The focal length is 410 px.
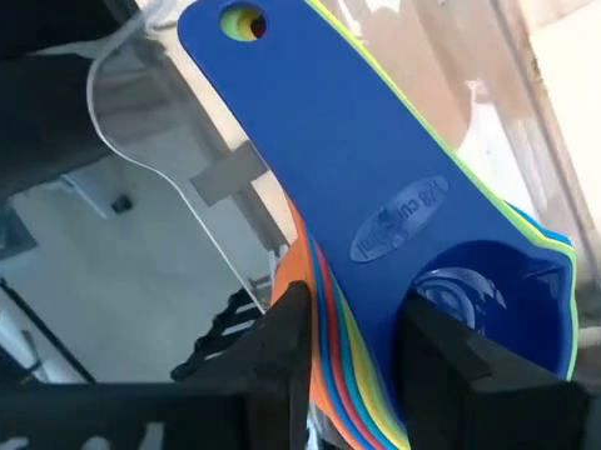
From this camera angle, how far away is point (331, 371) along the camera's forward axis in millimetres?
95

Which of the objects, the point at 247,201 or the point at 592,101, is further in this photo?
the point at 247,201

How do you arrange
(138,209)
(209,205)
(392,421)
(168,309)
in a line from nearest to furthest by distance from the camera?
1. (392,421)
2. (209,205)
3. (138,209)
4. (168,309)

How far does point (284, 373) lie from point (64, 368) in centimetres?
223.8

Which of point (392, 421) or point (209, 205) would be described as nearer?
point (392, 421)

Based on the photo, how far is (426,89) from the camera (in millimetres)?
231

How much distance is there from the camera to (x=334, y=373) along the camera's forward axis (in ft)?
0.31

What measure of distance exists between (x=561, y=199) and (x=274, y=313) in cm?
22.7

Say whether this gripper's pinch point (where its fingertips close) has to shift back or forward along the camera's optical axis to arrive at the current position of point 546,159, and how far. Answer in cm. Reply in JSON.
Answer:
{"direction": "forward", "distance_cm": 12.2}

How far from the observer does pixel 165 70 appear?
10.62 inches

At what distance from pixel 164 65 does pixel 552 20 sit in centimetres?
22.7

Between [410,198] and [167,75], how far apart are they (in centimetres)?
23.3

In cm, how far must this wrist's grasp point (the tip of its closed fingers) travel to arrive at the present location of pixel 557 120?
18.7

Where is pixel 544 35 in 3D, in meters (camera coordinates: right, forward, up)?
(0.126, 0.204, 0.098)

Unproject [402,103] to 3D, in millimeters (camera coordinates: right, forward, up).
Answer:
(23, 91, 28)

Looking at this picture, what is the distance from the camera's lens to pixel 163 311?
1.62 meters

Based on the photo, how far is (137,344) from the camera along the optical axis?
176.1 centimetres

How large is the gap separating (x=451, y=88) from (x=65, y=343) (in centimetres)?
213.8

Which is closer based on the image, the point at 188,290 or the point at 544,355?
the point at 544,355

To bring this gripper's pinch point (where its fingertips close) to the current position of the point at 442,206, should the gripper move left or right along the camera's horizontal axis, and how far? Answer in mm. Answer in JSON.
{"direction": "right", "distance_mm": 18}

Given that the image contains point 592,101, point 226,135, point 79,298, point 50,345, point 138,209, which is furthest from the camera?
point 50,345

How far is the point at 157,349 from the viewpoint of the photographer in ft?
5.70

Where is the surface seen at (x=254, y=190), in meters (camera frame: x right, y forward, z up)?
(-0.033, 0.293, 0.025)

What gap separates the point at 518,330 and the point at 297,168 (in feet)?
0.24

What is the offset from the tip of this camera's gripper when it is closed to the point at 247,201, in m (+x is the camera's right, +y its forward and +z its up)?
(-0.053, 0.190, 0.036)

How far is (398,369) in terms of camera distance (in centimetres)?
8.9

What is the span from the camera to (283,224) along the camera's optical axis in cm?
30.0
